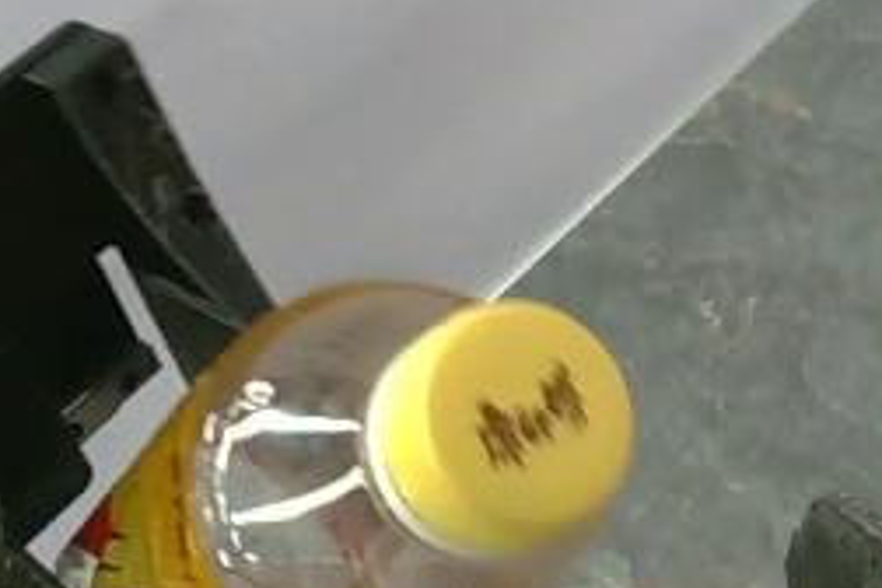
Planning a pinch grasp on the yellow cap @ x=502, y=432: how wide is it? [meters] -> roughly 0.03 m
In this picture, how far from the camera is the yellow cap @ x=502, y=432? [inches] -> roughly 6 in
